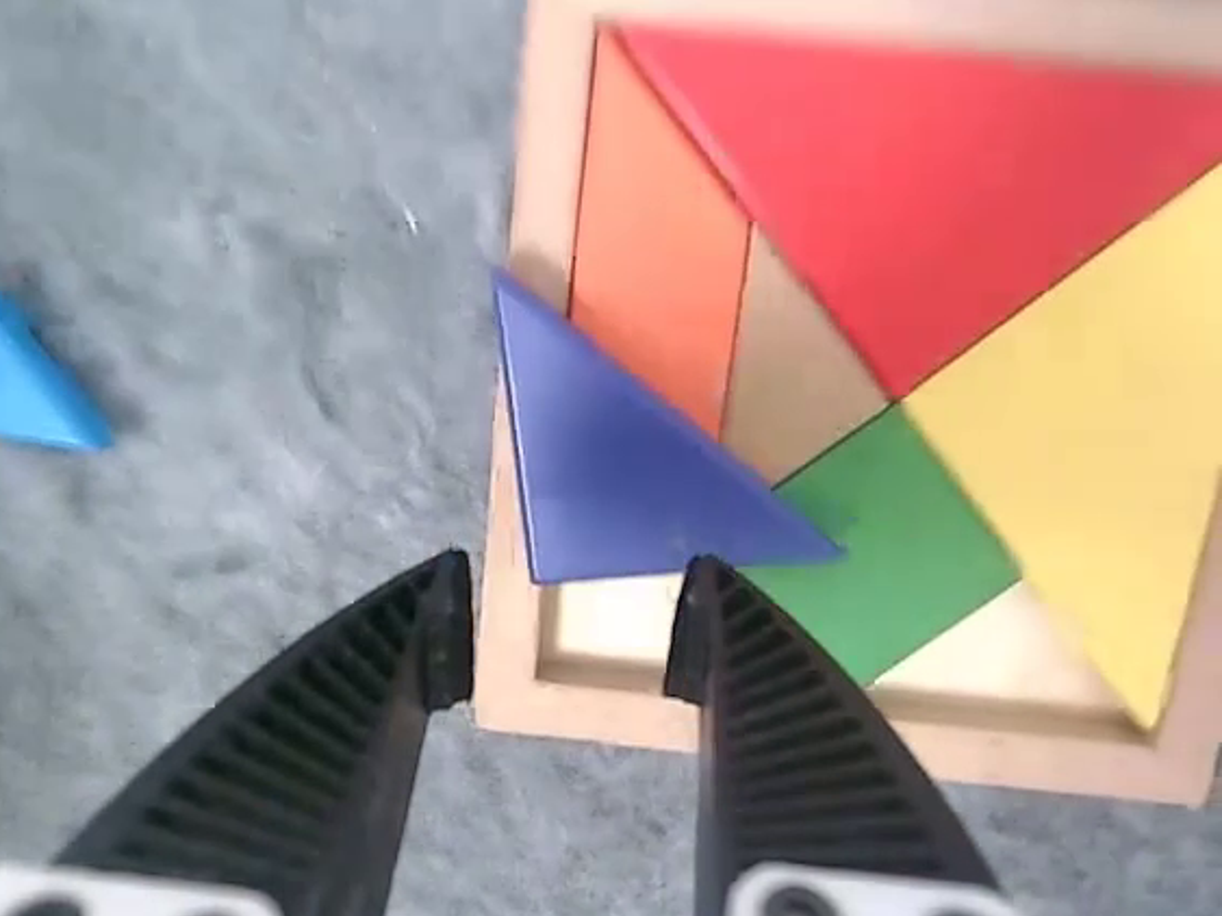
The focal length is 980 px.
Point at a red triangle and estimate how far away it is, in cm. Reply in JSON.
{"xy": [940, 168], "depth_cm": 14.2}
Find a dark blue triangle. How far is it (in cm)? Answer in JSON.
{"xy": [624, 474], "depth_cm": 14.8}
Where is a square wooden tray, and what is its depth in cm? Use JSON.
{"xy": [550, 168], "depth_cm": 14.7}
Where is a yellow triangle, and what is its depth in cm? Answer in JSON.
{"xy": [1112, 430], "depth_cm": 14.9}
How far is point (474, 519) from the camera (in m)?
0.17
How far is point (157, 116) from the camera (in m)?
0.16
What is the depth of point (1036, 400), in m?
0.15
